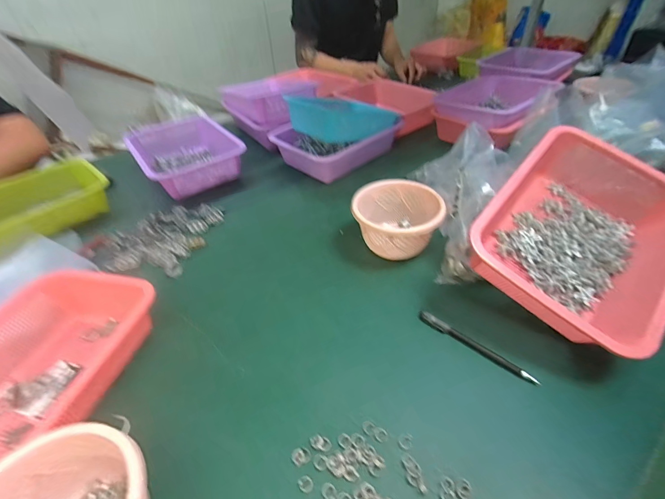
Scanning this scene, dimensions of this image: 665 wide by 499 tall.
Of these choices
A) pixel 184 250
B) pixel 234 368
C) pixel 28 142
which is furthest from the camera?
pixel 28 142

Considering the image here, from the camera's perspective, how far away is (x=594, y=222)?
0.486 metres

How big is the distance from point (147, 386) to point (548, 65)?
121.6 centimetres

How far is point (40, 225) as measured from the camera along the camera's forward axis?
2.043ft

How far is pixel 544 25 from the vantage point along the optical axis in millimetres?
1831

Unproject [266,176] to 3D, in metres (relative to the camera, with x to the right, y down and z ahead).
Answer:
(-0.161, -0.178, 0.776)

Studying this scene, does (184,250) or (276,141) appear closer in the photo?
(184,250)

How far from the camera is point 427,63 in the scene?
1339 millimetres

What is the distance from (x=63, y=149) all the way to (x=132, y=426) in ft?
4.415

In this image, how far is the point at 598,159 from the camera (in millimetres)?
491

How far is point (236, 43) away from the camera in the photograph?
5.712 ft

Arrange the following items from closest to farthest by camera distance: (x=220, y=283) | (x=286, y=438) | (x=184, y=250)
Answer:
(x=286, y=438) → (x=220, y=283) → (x=184, y=250)

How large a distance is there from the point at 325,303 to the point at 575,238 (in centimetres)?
38.1

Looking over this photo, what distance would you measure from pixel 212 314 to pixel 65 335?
222mm

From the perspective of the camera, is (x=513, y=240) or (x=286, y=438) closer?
(x=286, y=438)

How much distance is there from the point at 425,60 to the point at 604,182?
1036mm

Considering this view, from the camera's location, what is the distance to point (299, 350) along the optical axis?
0.439 m

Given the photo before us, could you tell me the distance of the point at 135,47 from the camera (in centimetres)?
150.9

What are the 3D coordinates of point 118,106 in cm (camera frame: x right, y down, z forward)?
(-95.7, -64.0, 142.5)

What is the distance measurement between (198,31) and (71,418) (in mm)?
1847

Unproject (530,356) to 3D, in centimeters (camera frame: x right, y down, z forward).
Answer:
(24.7, 13.3, 39.9)

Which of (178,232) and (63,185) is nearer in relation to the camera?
(178,232)

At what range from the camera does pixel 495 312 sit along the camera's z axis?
45.5cm
